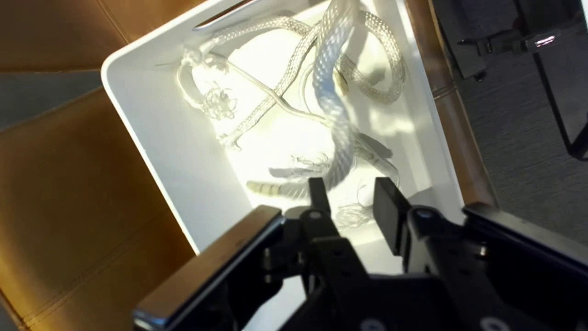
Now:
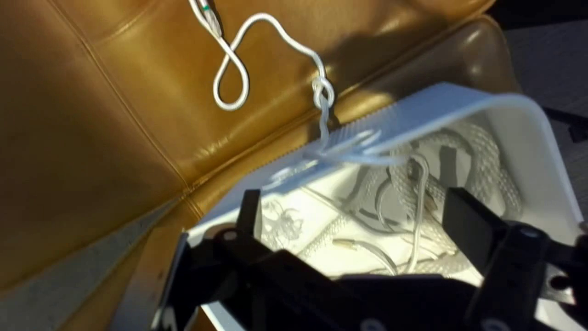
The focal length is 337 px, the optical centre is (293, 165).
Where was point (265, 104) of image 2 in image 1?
out of view
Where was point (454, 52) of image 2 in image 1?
out of view
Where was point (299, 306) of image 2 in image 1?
on the gripper
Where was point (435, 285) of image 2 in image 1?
on the gripper
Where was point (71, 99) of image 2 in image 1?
out of view
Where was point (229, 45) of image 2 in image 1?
out of view
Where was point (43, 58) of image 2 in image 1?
out of view
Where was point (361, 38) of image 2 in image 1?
out of view
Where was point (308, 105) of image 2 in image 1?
out of view
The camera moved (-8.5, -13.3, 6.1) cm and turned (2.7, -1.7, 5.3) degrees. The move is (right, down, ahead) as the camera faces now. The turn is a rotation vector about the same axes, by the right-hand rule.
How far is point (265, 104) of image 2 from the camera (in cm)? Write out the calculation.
In image 1: out of view, so can't triangulate
Depth ≈ 40.0 cm
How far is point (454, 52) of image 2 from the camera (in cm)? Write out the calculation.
In image 1: out of view, so can't triangulate
Depth ≈ 34.7 cm
